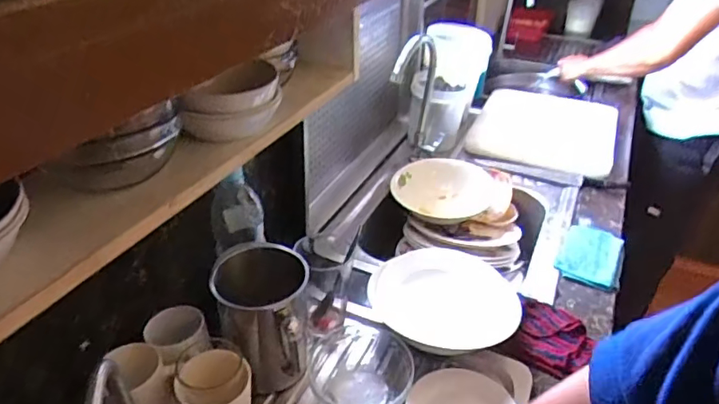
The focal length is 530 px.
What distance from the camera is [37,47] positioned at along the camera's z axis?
19.1cm

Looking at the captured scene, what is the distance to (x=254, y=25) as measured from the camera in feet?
1.046

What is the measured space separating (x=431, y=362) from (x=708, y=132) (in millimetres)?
1109

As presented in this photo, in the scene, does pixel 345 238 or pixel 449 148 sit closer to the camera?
pixel 345 238

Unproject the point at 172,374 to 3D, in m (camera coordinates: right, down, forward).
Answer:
(-0.224, 0.206, 0.632)

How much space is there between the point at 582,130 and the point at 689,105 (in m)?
0.266

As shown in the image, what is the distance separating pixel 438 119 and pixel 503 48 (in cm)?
86.8

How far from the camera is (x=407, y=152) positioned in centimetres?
124.8

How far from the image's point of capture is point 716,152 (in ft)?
4.496

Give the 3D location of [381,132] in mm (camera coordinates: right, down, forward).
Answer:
(55, -174, 1309)

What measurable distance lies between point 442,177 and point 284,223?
1.276ft

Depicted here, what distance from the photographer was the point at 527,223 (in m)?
1.104

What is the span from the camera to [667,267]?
155.7cm

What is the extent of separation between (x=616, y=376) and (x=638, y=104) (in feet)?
4.461

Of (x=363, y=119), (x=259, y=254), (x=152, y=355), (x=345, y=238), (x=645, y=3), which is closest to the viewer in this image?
(x=152, y=355)

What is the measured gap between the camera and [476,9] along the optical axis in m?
1.845

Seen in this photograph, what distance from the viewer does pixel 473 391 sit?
685 mm

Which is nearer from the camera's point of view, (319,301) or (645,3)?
(319,301)

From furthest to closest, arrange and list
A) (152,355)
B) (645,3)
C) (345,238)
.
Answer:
1. (645,3)
2. (345,238)
3. (152,355)

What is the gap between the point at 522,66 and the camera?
5.486 feet

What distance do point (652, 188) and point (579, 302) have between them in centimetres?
75.1

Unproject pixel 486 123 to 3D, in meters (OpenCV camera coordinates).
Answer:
(0.336, -0.208, 1.391)

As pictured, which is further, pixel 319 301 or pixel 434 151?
pixel 434 151
